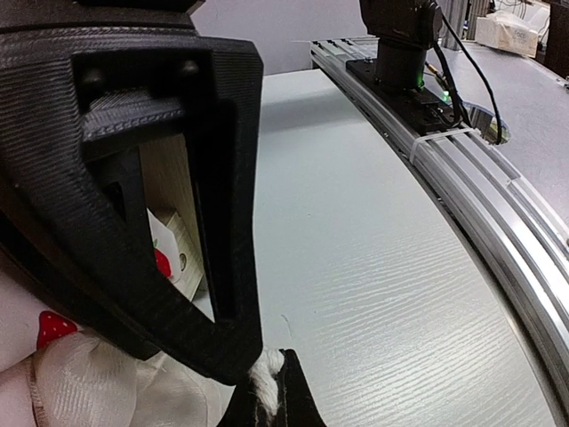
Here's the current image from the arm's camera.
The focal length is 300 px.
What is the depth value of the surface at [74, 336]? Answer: 6.8 centimeters
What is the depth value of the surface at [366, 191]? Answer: 25.7 centimeters
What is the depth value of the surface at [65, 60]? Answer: 3.1 centimeters
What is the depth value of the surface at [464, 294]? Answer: 18.2 centimeters
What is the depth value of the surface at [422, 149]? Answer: 27.5 centimeters
